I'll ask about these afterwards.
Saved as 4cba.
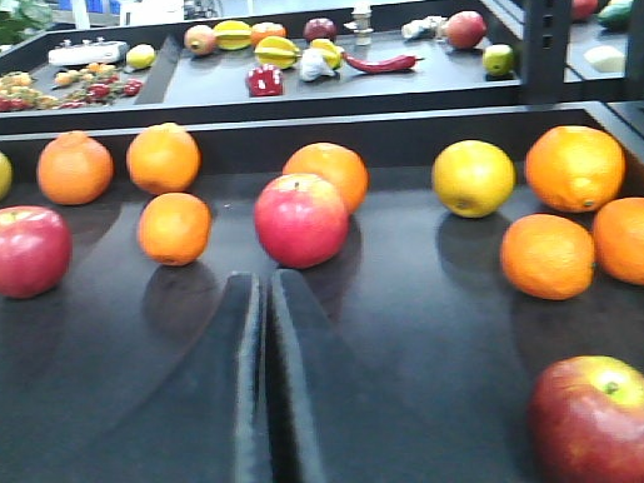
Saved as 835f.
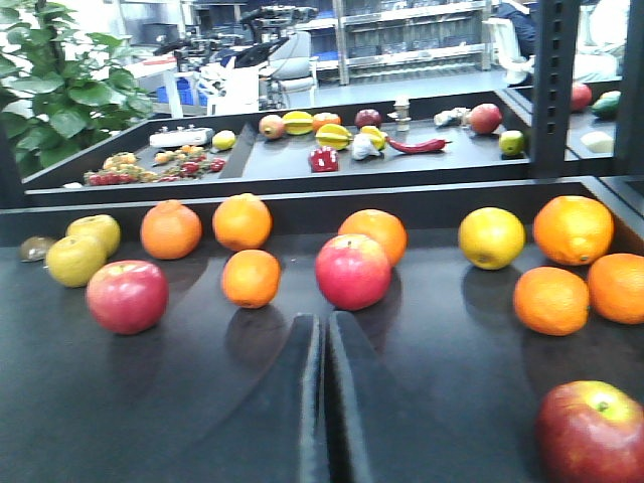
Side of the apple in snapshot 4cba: left.
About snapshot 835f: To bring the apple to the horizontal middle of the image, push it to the right.
